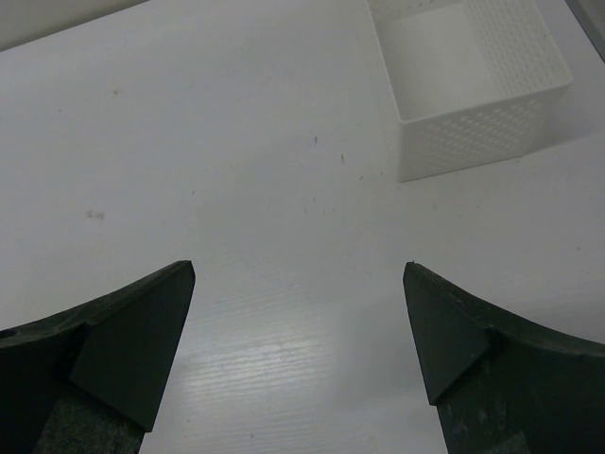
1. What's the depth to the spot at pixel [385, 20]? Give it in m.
0.416 m from the camera.
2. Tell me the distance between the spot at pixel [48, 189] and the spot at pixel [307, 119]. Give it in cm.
Approximately 32.1 cm.
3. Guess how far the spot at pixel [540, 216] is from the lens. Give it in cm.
It's roughly 32.2 cm from the lens.
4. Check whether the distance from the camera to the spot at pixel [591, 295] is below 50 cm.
Yes.
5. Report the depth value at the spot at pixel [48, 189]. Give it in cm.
43.9 cm or so.
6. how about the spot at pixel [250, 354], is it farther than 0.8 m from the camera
No.
